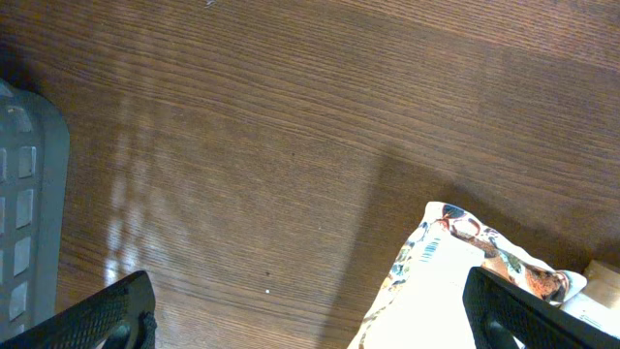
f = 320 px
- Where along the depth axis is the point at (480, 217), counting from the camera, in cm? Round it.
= 26
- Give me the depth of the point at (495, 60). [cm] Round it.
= 24
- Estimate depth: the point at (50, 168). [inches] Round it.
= 10
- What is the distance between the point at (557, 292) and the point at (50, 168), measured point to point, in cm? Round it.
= 41
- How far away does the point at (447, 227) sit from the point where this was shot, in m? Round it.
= 0.24
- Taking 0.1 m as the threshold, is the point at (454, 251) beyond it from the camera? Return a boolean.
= true
